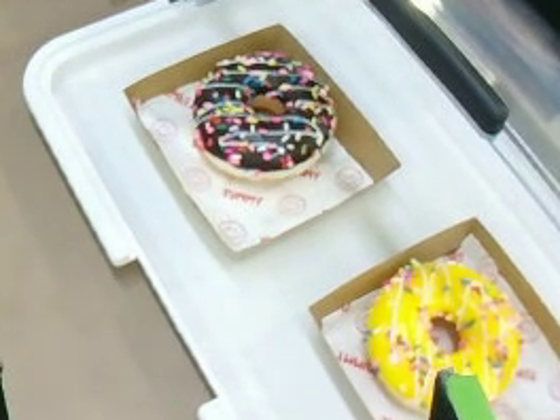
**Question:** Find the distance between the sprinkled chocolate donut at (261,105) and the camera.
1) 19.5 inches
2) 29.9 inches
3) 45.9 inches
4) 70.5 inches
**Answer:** 1)

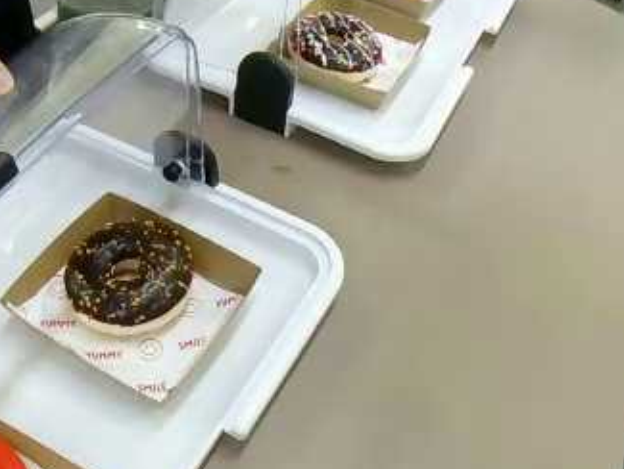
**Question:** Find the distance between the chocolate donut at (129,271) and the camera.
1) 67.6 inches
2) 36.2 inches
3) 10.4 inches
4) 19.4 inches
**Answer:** 4)

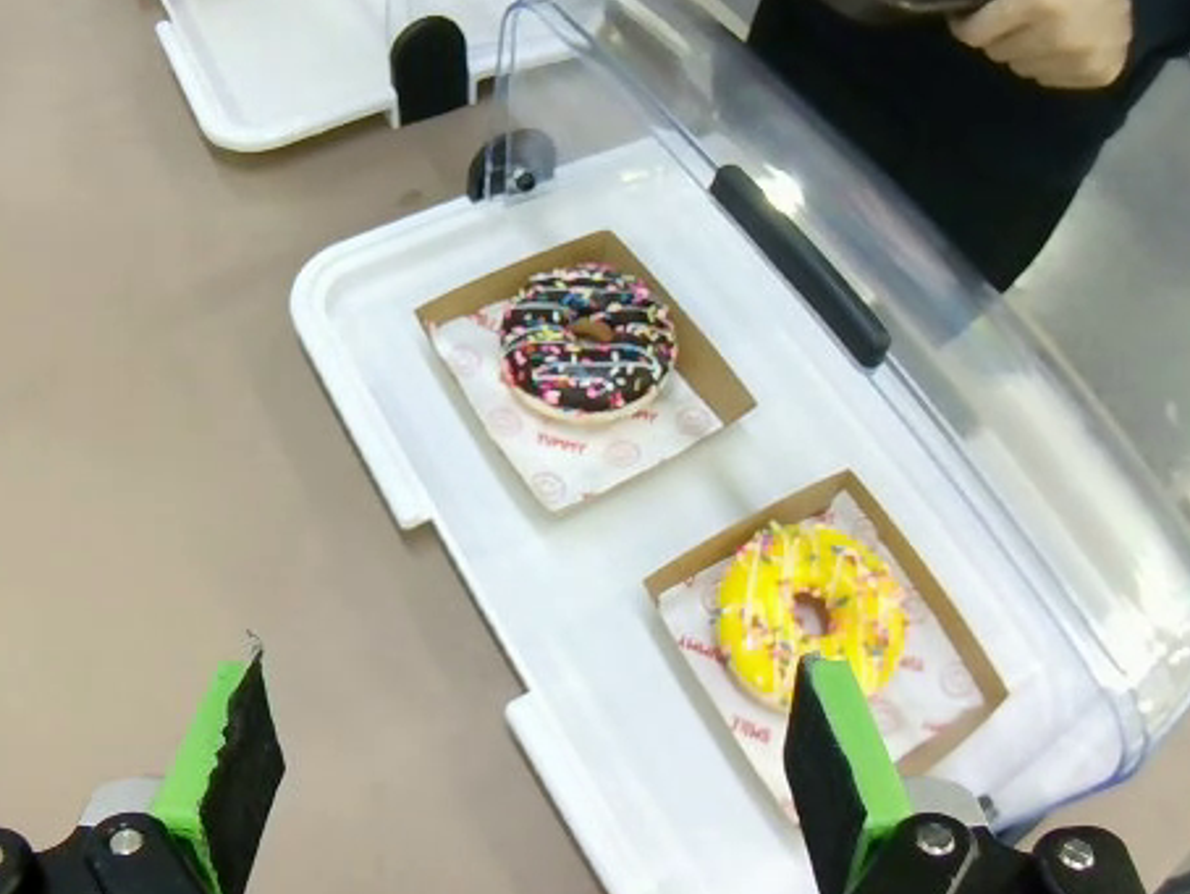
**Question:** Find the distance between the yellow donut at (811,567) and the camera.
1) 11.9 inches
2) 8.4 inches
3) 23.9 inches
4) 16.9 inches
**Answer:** 4)

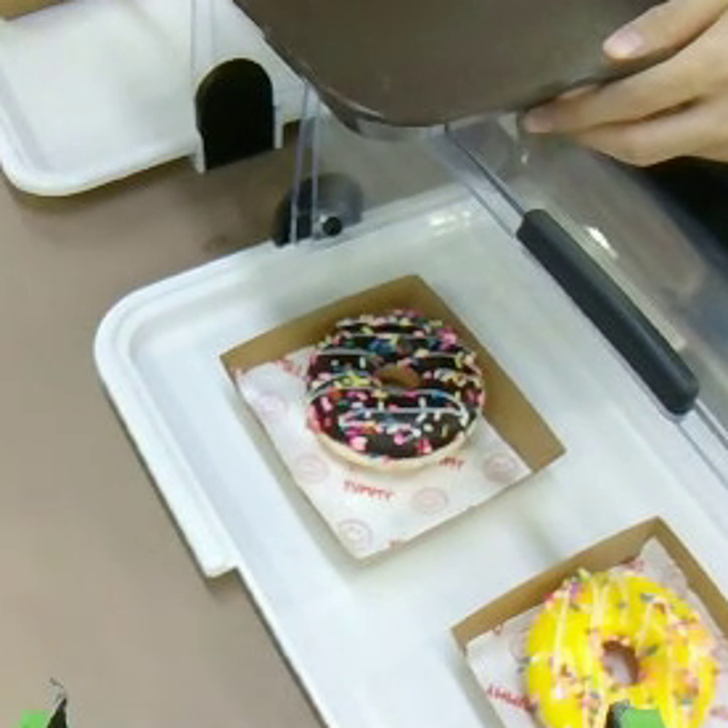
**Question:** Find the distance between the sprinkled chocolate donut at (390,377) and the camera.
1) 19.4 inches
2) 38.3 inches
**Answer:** 1)

